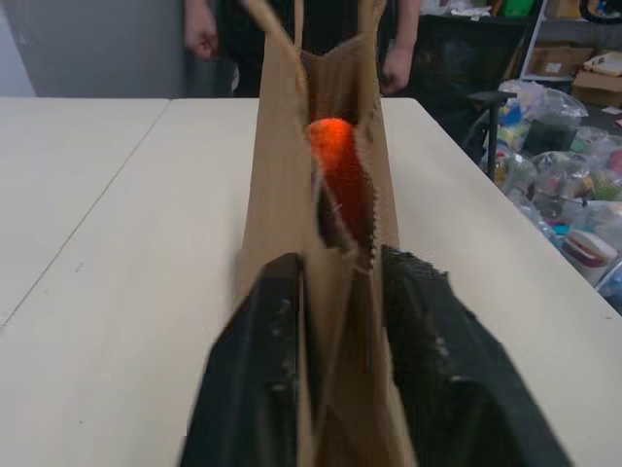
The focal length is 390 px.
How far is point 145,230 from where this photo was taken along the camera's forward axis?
31.2 centimetres

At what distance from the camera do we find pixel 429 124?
0.549 m

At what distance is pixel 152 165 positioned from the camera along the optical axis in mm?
408

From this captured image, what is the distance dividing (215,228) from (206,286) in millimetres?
69

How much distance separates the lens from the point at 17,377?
203mm

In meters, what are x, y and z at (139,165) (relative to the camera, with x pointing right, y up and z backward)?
(-0.186, 0.075, -0.407)

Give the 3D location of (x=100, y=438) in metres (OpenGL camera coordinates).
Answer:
(-0.100, -0.096, -0.177)

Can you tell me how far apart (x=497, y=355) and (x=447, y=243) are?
254mm

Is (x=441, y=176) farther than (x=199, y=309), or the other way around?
(x=441, y=176)

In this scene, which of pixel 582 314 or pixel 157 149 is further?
pixel 157 149

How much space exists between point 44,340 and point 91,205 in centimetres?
15.3

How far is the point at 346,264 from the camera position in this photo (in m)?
0.076

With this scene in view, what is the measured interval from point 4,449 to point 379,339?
20.0 centimetres

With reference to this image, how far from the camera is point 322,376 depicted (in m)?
0.075

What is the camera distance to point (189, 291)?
0.257 metres

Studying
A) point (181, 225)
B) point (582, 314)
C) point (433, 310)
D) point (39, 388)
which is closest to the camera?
point (433, 310)

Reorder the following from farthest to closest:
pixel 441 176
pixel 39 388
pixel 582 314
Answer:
1. pixel 441 176
2. pixel 582 314
3. pixel 39 388

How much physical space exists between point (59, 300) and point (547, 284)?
13.33 inches

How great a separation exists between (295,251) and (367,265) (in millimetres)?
21

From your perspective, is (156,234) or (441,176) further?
(441,176)

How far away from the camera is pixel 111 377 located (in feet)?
0.665

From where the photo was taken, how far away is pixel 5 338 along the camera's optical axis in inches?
8.79

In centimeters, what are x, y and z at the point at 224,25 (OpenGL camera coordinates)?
(-19.4, 45.8, -82.6)
